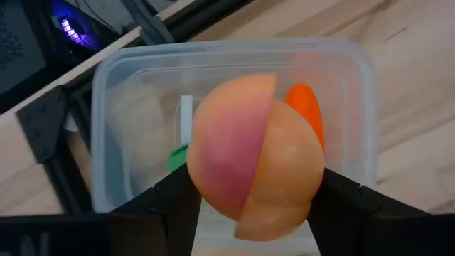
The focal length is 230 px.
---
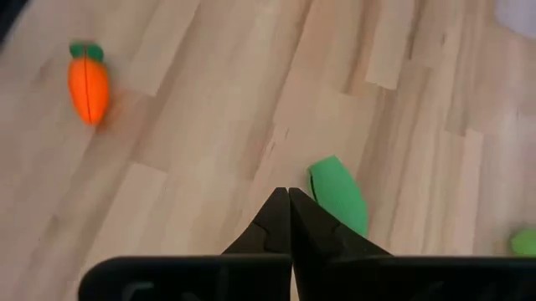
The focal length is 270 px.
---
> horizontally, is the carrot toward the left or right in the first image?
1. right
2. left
1
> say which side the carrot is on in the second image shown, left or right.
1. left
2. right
1
